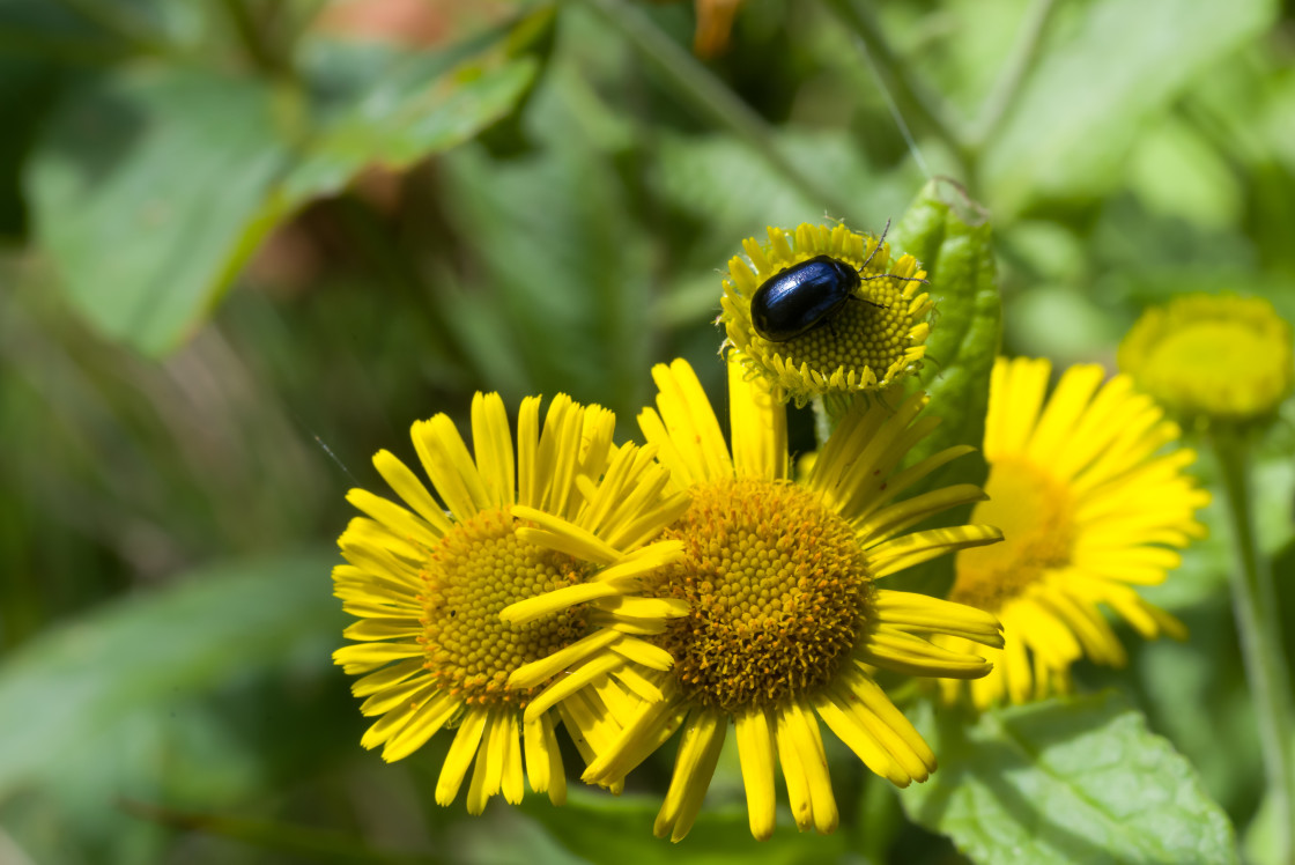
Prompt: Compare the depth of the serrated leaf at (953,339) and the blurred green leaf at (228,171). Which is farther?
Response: blurred green leaf

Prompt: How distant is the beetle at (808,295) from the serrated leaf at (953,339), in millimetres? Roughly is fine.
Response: 12

